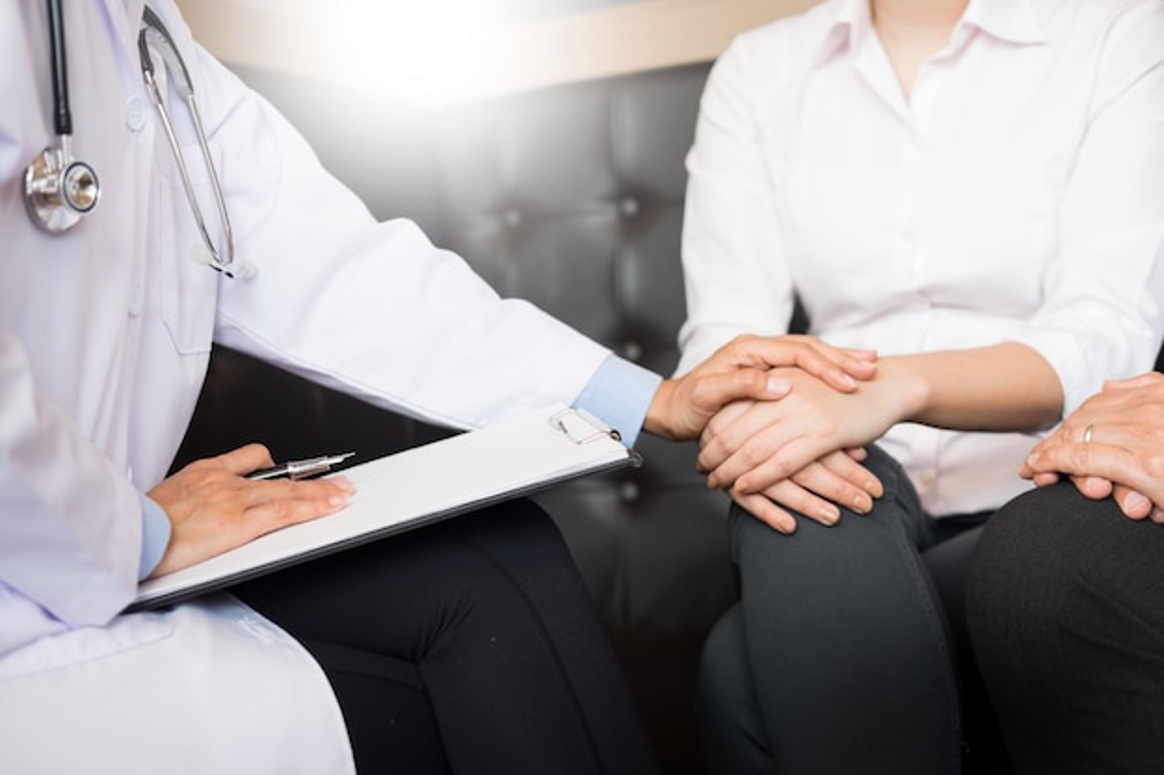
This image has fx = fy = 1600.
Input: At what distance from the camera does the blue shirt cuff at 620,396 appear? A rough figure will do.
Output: 112 cm.
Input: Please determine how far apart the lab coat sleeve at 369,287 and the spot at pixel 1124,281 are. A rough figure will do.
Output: 53 cm.
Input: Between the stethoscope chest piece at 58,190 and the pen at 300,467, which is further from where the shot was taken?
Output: The pen.
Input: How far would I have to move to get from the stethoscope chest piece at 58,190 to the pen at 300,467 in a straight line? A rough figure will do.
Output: 25 cm.
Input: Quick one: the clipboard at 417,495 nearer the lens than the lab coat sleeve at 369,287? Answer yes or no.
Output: Yes.
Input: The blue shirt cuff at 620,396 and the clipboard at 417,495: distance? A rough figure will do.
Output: 25 cm.
